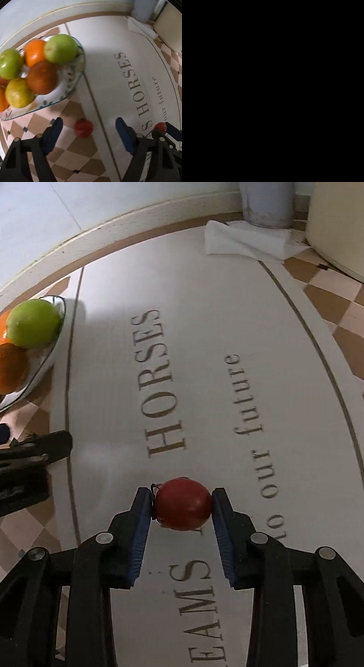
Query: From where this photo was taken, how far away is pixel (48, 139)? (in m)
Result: Relative to the camera, pixel (48, 139) sits at a depth of 0.064 metres.
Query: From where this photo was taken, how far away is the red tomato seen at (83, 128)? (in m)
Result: Relative to the camera, the red tomato seen at (83, 128) sits at a depth of 0.117 metres.
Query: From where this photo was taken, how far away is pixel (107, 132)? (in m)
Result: Relative to the camera, pixel (107, 132) sits at a depth of 0.139 metres.
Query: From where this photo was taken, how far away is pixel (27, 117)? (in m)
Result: Relative to the camera, pixel (27, 117) sits at a depth of 0.142 metres.
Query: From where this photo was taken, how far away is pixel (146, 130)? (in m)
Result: Relative to the camera, pixel (146, 130) sits at a depth of 0.137 metres.
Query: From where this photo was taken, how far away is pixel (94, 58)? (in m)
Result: Relative to the camera, pixel (94, 58) sits at a depth of 0.168 metres.
